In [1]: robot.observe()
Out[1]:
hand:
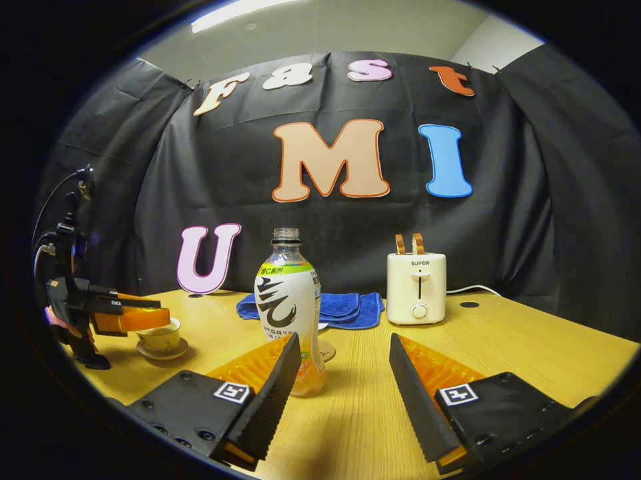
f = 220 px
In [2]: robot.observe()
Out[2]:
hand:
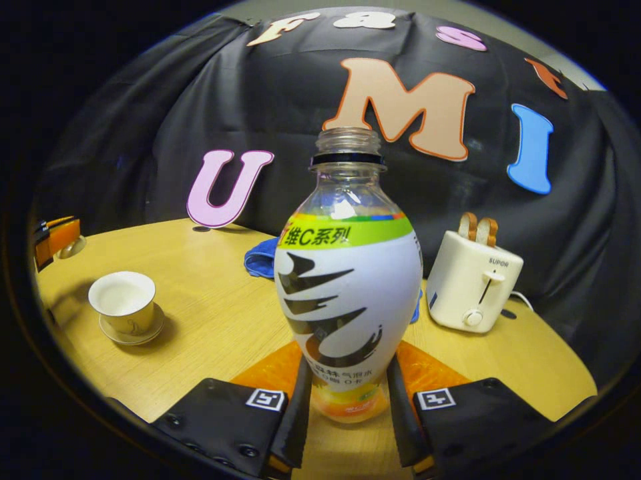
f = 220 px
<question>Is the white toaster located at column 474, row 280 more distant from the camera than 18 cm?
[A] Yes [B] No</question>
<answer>A</answer>
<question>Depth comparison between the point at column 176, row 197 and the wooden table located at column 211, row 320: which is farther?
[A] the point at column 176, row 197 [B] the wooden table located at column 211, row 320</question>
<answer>A</answer>
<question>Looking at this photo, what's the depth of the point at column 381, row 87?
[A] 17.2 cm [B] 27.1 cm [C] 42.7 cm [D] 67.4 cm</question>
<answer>C</answer>
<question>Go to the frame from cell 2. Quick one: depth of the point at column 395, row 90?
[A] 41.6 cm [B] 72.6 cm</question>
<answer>A</answer>
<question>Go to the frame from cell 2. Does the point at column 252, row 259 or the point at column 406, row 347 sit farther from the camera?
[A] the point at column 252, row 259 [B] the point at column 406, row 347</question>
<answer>A</answer>
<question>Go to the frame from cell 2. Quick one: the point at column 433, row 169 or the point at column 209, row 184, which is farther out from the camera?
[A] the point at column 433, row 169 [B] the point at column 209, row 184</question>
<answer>B</answer>
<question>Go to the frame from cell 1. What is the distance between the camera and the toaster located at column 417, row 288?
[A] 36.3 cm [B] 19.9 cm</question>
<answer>A</answer>
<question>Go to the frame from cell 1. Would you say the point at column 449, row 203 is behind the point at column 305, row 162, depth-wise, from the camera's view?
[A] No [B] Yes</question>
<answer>A</answer>
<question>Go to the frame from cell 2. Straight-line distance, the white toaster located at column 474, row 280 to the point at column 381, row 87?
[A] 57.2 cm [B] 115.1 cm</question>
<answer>A</answer>
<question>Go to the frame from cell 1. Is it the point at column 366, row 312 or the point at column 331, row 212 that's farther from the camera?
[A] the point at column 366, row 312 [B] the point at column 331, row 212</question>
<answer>B</answer>
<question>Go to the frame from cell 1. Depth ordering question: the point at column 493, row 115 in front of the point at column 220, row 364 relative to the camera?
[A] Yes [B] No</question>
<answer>B</answer>
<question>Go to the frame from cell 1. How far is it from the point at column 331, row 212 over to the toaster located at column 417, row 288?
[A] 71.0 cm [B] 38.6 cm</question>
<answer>B</answer>
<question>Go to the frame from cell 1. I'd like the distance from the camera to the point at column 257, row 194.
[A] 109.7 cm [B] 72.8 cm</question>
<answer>B</answer>
